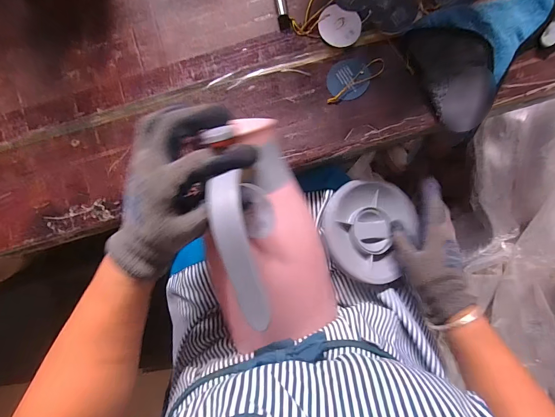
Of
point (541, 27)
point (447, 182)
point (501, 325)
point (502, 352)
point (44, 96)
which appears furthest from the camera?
point (447, 182)

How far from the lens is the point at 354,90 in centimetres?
39.1

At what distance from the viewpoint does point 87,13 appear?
0.421 m

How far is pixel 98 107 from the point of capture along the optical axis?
411mm

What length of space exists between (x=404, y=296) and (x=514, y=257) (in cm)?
21.6

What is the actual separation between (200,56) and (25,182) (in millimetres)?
272

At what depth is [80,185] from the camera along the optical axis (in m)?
0.405

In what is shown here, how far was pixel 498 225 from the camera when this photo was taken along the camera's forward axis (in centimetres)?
53.3

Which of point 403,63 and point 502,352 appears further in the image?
point 403,63

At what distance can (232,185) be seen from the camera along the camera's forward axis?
254 mm

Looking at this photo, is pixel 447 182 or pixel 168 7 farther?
pixel 447 182

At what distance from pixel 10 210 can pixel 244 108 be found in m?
0.319

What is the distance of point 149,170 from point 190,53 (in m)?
0.216

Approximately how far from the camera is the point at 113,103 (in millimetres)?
409

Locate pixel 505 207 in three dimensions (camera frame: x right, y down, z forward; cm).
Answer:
(39.6, -0.1, 53.3)

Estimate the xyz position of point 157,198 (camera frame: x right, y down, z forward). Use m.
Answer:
(-0.096, -0.008, 0.260)

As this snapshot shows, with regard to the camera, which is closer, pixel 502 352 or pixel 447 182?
pixel 502 352

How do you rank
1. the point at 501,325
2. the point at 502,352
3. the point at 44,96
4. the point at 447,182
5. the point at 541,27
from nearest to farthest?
the point at 502,352
the point at 541,27
the point at 44,96
the point at 501,325
the point at 447,182

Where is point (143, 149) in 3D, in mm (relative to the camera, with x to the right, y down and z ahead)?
(-113, -50, 274)

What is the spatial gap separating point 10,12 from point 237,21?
0.970 ft

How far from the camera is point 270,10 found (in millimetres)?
404

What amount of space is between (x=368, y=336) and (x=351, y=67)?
328mm

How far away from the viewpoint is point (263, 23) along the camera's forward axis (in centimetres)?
40.5
